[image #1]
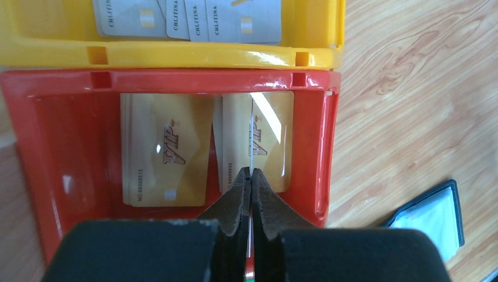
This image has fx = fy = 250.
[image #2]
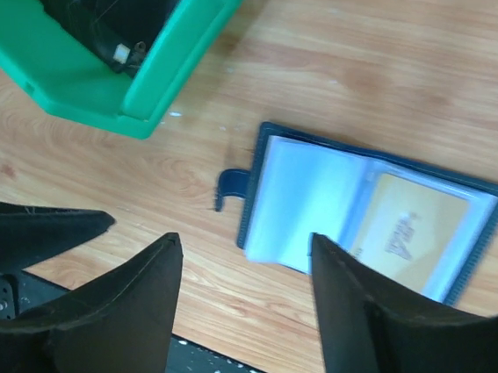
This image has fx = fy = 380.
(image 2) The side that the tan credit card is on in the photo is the right.
